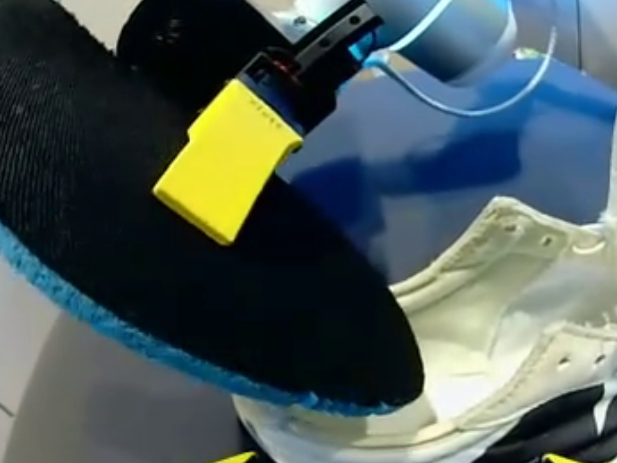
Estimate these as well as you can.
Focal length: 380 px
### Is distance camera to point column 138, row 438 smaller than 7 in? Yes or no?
No

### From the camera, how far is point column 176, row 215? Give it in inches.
3.0 in from the camera.

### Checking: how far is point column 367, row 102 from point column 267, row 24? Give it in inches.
approx 23.5 in

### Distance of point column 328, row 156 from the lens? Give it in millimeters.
Estimated at 534 mm.

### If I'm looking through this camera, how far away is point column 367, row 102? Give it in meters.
I'd say 0.711 m.

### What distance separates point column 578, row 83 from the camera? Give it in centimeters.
That's 57.8 cm.

